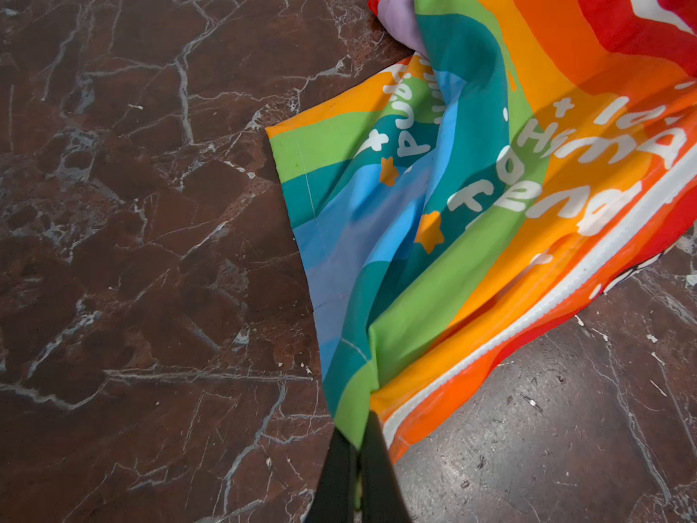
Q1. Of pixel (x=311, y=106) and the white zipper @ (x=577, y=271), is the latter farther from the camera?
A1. no

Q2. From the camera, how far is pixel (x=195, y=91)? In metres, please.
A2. 0.257

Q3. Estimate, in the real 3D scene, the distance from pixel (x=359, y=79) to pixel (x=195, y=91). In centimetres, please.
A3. 14.3

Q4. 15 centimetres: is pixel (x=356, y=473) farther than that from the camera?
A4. no

